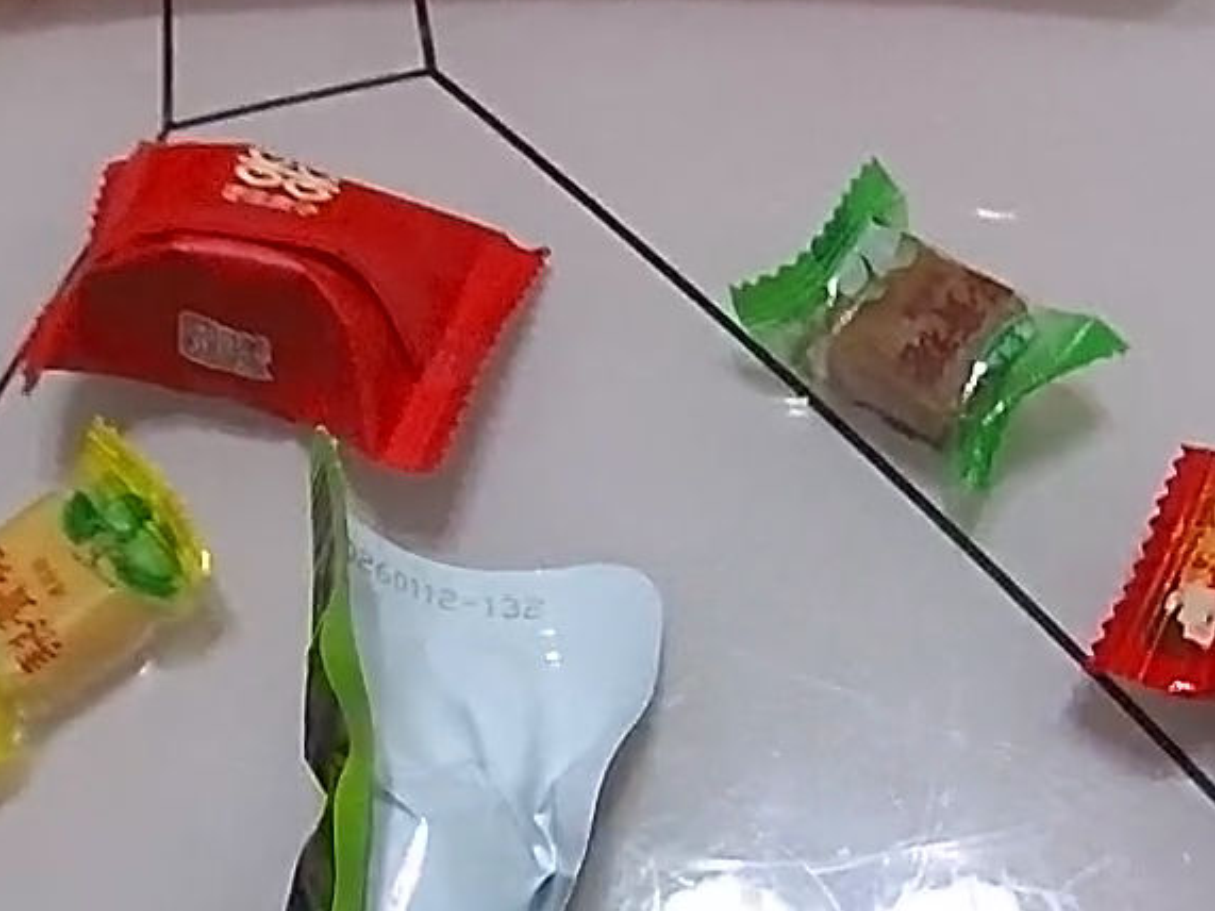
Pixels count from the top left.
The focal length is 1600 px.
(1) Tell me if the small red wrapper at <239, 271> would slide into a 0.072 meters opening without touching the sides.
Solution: Yes.
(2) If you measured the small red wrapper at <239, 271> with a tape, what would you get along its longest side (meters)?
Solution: 0.057
